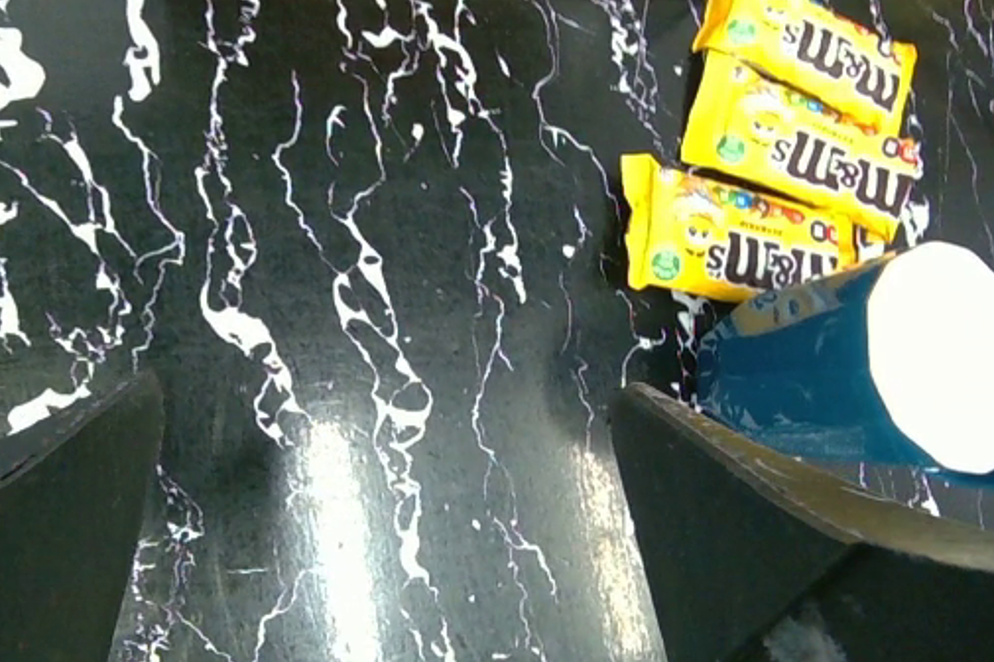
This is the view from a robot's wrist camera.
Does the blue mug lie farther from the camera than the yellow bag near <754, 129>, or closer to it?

closer

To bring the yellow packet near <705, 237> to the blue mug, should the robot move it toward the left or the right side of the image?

right

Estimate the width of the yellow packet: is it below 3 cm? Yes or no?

no

